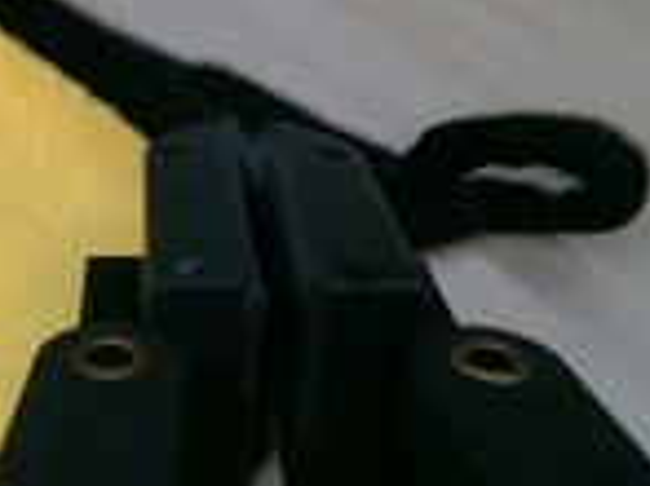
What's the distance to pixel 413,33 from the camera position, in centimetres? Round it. 20cm
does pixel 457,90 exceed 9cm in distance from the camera yep
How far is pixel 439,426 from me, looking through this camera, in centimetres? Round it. 7cm
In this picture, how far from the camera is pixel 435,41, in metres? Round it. 0.20m
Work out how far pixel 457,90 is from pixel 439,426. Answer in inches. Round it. 5in
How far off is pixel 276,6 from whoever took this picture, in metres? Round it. 0.20m
